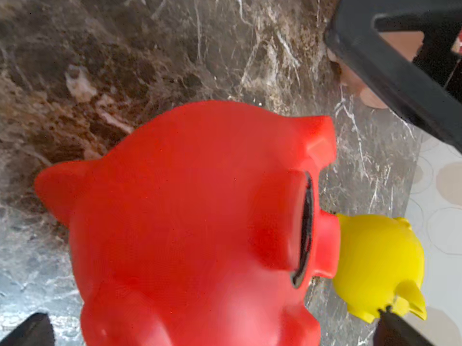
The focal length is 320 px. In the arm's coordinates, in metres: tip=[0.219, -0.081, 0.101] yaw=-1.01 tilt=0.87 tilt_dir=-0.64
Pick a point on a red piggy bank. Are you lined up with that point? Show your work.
Red piggy bank: at (193, 250)
Where the gripper would land if it went straight down: (212, 331)
Error right in the picture ≈ -0.001 m
Error up in the picture ≈ 0.022 m
Picture right, in the arm's axes = (cos(yaw), sin(yaw)) = (cos(-1.01), sin(-1.01)) = (0.532, -0.847)
Picture up, in the arm's axes = (-sin(yaw), cos(yaw)) = (0.847, 0.532)
Move = error right * picture right + error up * picture up = -0.001 * (0.532, -0.847) + 0.022 * (0.847, 0.532) = (0.018, 0.013) m
Target = tip + move = (0.219, -0.081) + (0.018, 0.013) = (0.237, -0.068) m
Length of the move = sqrt(0.018^2 + 0.013^2) = 0.022 m
Lined up (within 0.02 m)? 0.022 >= 0.02, so no
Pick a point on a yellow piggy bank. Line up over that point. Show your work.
Yellow piggy bank: at (378, 259)
Where the gripper would land if it went straight down: (212, 331)
Error right in the picture ≈ 0.321 m
Error up in the picture ≈ -0.121 m, after correcting for the viewing angle (in raw pixels, the point is above the landing spot)
Picture right, in the arm's axes = (cos(yaw), sin(yaw)) = (cos(-1.01), sin(-1.01)) = (0.532, -0.847)
Picture up, in the arm's axes = (-sin(yaw), cos(yaw)) = (0.847, 0.532)
Move = error right * picture right + error up * picture up = 0.321 * (0.532, -0.847) + (-0.121) * (0.847, 0.532) = (0.068, -0.336) m
Target = tip + move = (0.219, -0.081) + (0.068, -0.336) = (0.287, -0.417) m
Length of the move = sqrt(0.068^2 + (-0.336)^2) = 0.343 m
Lined up before the move (within 0.02 m)? 0.343 >= 0.02, so no
